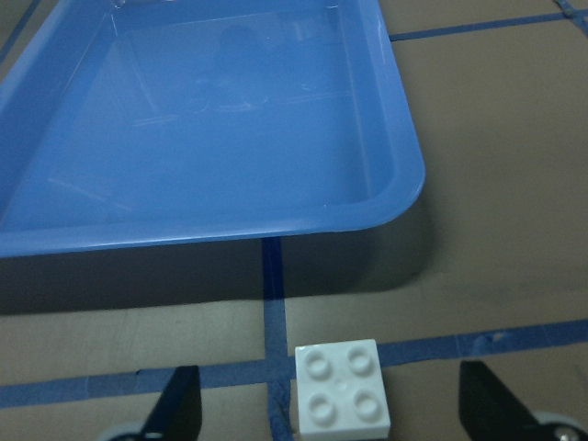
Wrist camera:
From where the picture was taken, point (x=503, y=377) is about 0.170 m away.
From where the picture was taken, point (x=550, y=162) is about 0.236 m away.
From where the picture was taken, point (x=5, y=254) is about 0.196 m away.
From where the picture was taken, point (x=147, y=280) is about 0.216 m away.
From where the picture was taken, point (x=449, y=147) is about 0.251 m away.
From where the picture was taken, point (x=25, y=79) is about 0.296 m away.
